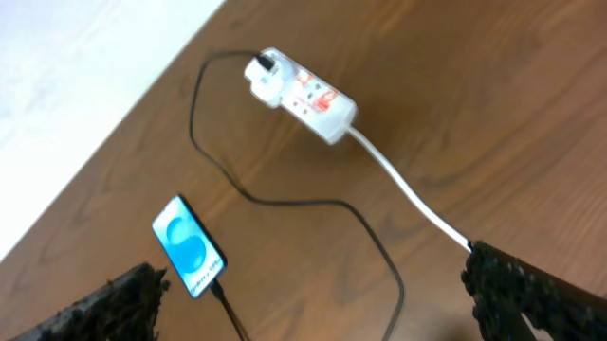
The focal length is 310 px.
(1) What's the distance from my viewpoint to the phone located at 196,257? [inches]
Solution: 18.0in
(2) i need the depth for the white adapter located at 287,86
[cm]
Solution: 44.7cm
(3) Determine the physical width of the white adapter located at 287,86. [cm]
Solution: 6.6cm
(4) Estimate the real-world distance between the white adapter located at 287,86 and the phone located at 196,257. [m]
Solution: 0.286m
